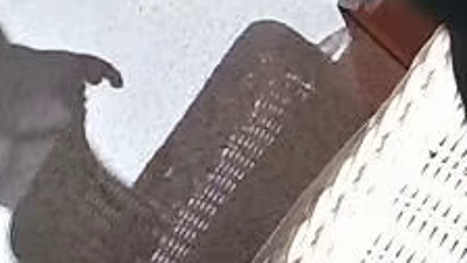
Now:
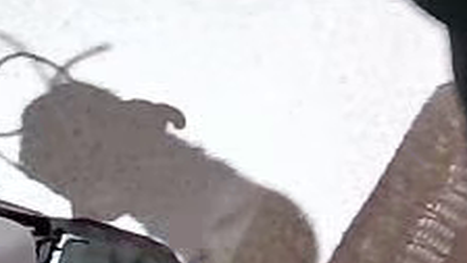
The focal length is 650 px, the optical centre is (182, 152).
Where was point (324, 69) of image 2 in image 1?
out of view
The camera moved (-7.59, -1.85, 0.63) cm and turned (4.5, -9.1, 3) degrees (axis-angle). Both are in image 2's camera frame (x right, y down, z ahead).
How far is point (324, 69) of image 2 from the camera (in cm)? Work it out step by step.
In image 1: out of view, so can't triangulate
Depth ≈ 54.7 cm
